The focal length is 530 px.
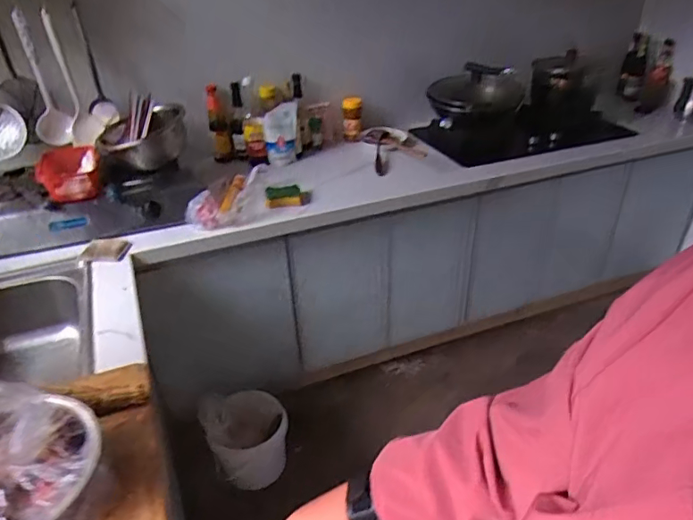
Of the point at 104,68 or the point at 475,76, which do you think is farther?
the point at 475,76

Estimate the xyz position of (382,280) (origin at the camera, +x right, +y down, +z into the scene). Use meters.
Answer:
(0.132, 0.078, 1.922)

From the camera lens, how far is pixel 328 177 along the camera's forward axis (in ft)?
5.77

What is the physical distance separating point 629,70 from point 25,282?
2541 mm

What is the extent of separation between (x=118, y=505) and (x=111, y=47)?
139.5 cm

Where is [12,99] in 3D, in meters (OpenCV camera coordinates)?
(-0.979, -0.467, 1.567)

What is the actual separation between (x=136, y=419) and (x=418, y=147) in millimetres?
1320

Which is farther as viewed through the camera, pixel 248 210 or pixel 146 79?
pixel 146 79

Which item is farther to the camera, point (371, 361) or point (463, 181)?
point (371, 361)

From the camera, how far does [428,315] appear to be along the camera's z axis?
212.1 centimetres

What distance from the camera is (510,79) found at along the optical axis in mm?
1852

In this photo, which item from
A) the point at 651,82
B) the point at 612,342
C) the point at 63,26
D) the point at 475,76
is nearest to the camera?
the point at 612,342

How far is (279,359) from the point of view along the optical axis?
1915mm

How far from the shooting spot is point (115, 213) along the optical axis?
1.46 m

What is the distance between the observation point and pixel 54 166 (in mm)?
1485

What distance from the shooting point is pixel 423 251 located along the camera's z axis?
6.199 feet

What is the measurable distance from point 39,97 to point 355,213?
98.1 cm

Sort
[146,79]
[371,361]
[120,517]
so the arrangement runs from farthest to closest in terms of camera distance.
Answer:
[371,361] → [146,79] → [120,517]

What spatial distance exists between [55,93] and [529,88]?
5.146 ft

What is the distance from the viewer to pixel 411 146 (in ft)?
6.10

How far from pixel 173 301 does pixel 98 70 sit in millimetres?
755

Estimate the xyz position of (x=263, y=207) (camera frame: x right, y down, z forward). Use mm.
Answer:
(-242, -150, 1538)

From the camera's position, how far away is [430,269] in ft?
6.48
